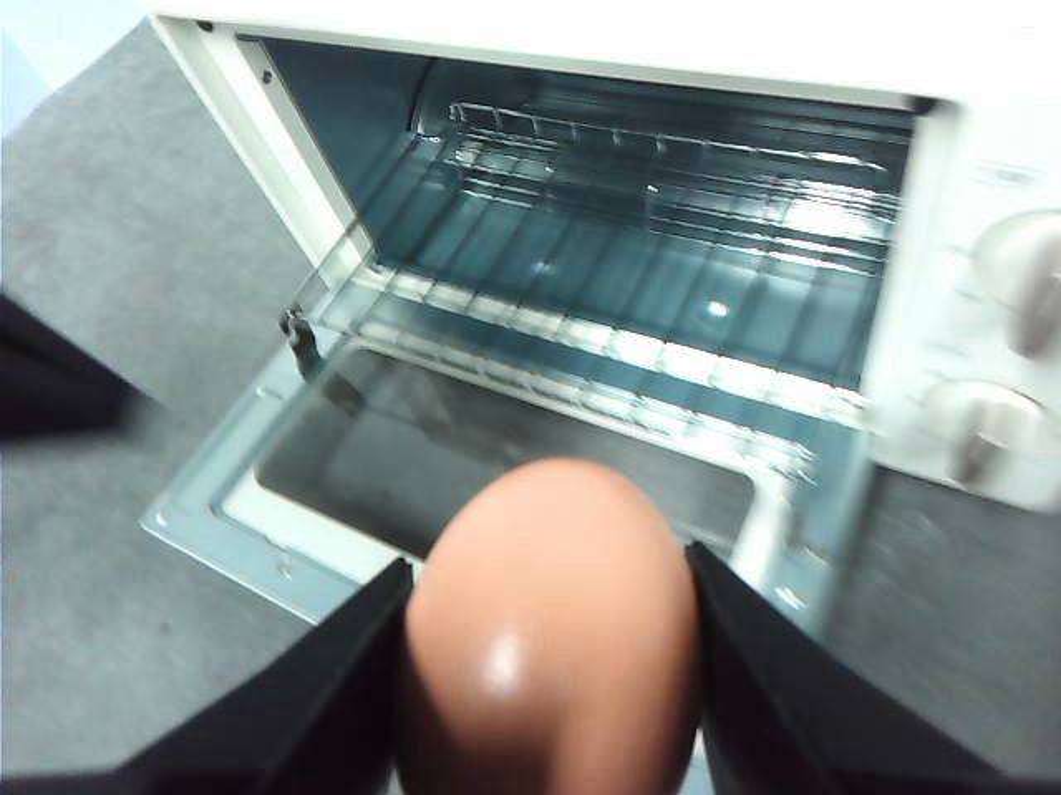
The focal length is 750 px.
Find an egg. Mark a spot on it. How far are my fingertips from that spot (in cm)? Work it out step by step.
Where the fingertips would meet: pixel (549, 574), depth ≈ 12.3 cm
Egg: pixel (547, 679), depth ≈ 8.4 cm
Ahead = object depth − fingertip depth = 8.4 − 12.3 = -3.9 cm
Right of the fingertips ≈ -0.1 cm
Down from the fingertips ≈ 0.2 cm
Distance = √(ahead² + right² + down²) = √((-3.9)² + (-0.1)² + 0.2²) = 3.9 cm
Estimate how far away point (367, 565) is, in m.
0.36
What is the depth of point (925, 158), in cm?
19.3
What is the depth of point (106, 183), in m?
0.61
